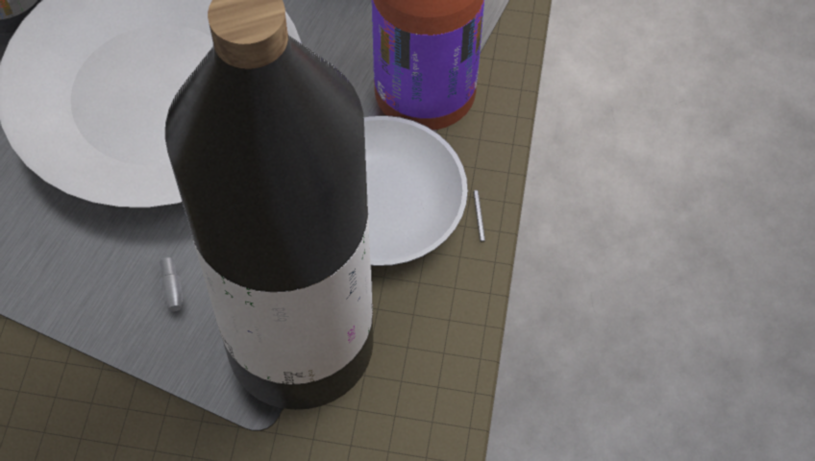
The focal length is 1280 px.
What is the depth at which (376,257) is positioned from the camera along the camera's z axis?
782mm

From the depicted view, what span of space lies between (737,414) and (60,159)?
3.059ft

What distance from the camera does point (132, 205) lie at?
30.96 inches

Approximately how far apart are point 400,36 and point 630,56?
1.02 metres

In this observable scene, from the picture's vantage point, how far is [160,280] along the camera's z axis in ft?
2.55

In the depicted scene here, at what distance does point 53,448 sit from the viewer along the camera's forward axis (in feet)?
2.42

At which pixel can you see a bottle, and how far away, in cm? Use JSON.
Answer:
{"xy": [277, 206], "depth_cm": 54.4}

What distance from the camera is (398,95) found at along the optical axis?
81.7cm

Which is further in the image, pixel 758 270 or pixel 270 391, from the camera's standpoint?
pixel 758 270

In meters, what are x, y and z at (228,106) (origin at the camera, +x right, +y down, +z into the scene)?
(-0.073, -0.050, 0.520)

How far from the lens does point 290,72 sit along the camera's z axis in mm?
519

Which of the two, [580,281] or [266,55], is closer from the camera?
[266,55]

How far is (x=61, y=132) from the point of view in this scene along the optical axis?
0.83 meters

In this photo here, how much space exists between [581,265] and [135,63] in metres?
0.83

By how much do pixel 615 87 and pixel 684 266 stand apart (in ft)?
0.90

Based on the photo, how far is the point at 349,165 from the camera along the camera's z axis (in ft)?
1.82

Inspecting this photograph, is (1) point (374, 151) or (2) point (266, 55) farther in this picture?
(1) point (374, 151)

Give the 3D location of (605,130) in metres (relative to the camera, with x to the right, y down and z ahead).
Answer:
(0.258, -0.130, 1.667)
